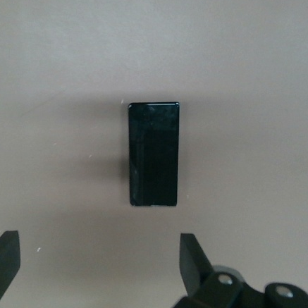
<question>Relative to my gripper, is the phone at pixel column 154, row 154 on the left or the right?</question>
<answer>Right for the phone at pixel column 154, row 154.</answer>
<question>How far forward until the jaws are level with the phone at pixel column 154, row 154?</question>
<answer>Close to 224 mm.</answer>
